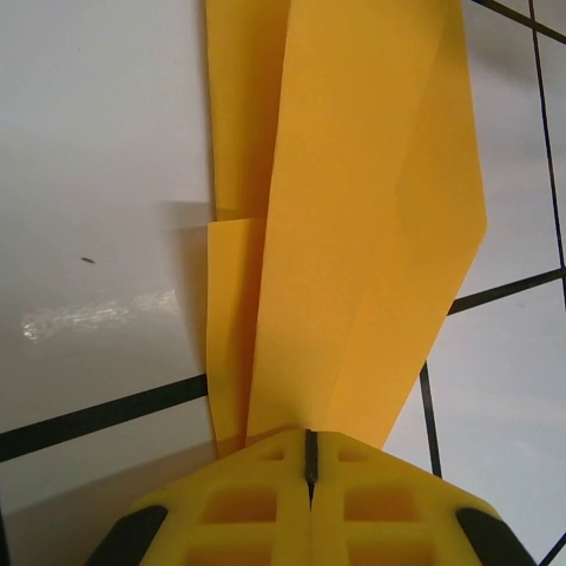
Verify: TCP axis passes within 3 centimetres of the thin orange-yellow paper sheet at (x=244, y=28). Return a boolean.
false
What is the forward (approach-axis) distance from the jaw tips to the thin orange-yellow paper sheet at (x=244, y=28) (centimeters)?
3.7 centimetres
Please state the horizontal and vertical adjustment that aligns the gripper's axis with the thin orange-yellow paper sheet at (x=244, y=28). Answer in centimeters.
1.4 centimetres to the left and 7.7 centimetres up
